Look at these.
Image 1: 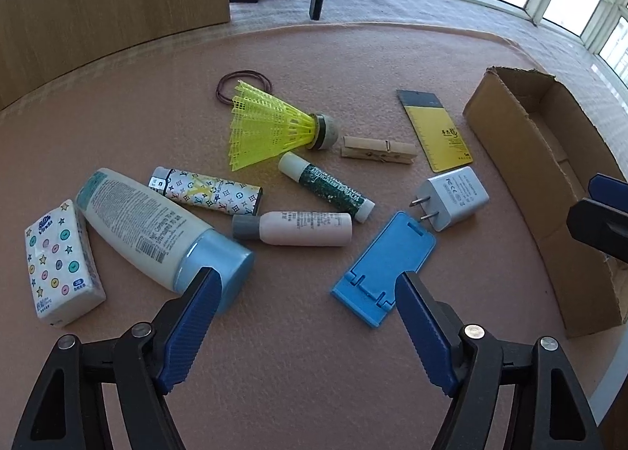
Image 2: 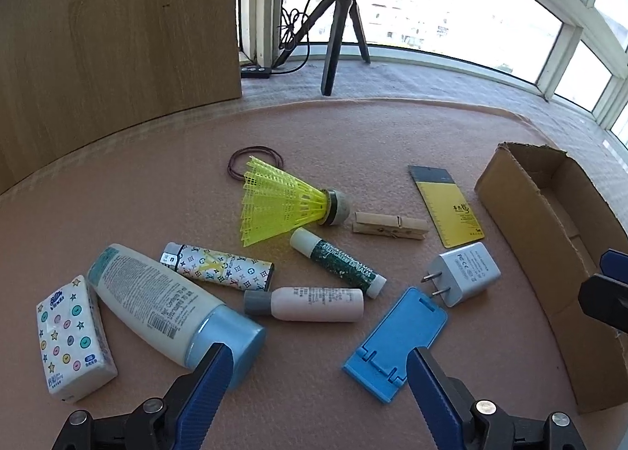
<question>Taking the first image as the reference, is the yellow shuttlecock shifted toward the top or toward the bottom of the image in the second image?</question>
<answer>Toward the bottom.</answer>
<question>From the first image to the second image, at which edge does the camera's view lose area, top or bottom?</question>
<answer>Bottom.</answer>
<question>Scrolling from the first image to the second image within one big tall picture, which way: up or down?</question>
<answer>Up.</answer>
